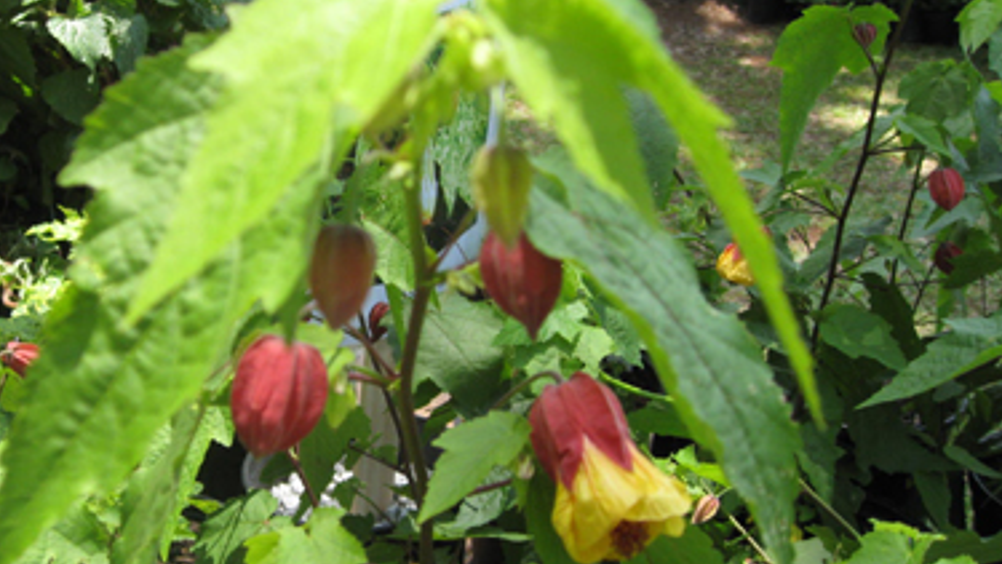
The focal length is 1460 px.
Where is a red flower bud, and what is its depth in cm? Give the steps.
Location: (276, 394)
Edges: (257, 455), (292, 346)
Size in the image = √((292 − 257)² + (455 − 346)²) = 114 px
Real size ≈ 2.5 cm
Distance from the camera = focal length × real size / size in the image = 1460 × 2.5 / 114 = 32.0 cm
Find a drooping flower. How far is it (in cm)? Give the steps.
Location: (602, 474)
Edges: (554, 386), (642, 549)
Size in the image = √((642 − 554)² + (549 − 386)²) = 185 px
Real size ≈ 4.2 cm
Distance from the camera = focal length × real size / size in the image = 1460 × 4.2 / 185 = 33.1 cm
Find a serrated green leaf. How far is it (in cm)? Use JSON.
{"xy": [647, 73], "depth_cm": 22.1}
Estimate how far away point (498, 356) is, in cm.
44.5
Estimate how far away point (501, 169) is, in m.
0.26
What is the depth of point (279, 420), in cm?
31.7
